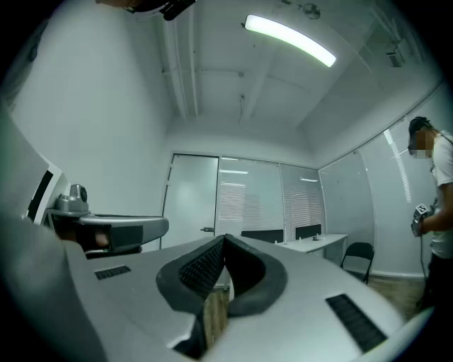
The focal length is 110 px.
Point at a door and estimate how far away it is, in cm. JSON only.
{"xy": [192, 201], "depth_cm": 173.4}
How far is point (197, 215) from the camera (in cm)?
168.2
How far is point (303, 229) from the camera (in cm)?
180.0
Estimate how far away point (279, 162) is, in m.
2.174
